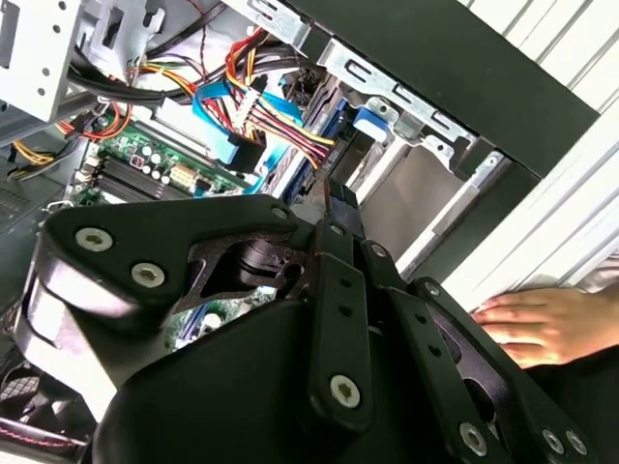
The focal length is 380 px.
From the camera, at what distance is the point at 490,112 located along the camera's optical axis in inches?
6.65

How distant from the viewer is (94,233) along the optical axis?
7.2 centimetres

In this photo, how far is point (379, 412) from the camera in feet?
0.239

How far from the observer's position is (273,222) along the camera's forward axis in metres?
0.110

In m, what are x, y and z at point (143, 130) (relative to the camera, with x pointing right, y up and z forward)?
(-0.145, 0.088, 0.336)

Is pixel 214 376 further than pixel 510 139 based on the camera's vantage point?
No

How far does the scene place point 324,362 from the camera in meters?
0.068

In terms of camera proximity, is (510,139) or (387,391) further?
(510,139)

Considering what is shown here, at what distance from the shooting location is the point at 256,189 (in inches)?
11.84

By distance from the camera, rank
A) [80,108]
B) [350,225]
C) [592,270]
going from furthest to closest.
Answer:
[592,270] > [80,108] > [350,225]

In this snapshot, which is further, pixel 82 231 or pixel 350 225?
pixel 350 225

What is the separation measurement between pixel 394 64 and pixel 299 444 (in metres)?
0.148

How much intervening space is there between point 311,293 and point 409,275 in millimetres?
135

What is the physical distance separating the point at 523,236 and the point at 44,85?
0.423 meters

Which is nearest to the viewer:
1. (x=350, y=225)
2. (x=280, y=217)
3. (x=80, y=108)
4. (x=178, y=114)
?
(x=280, y=217)

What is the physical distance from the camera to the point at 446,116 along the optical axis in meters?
0.174

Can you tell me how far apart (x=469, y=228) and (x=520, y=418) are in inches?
4.91

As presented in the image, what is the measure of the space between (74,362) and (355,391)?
51mm

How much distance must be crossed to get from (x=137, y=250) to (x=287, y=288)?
53mm

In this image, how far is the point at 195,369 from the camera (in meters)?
0.064

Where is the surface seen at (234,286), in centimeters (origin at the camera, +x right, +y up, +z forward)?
(-2.1, -1.6, 10.8)

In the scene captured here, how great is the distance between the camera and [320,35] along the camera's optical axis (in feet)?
0.519

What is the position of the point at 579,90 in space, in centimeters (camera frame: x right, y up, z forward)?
(23.8, 12.3, 33.1)
